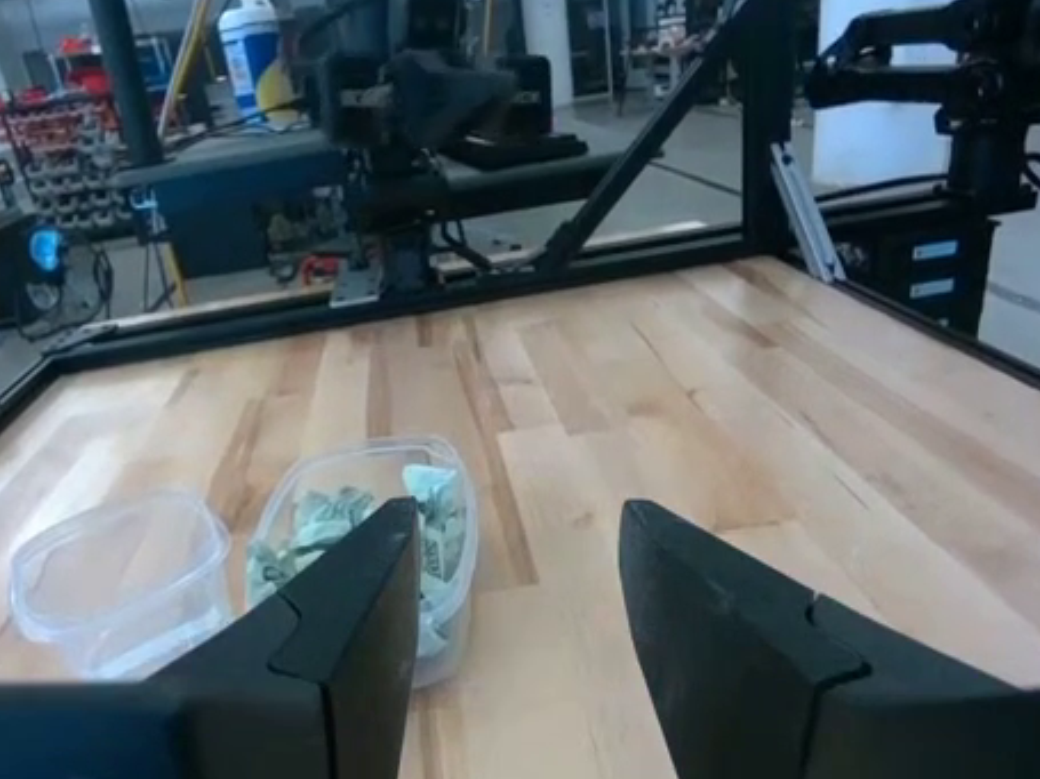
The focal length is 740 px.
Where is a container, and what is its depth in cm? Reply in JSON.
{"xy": [90, 563], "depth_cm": 42.6}
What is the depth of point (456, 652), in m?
0.30
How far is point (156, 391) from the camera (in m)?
0.65
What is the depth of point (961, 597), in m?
0.31
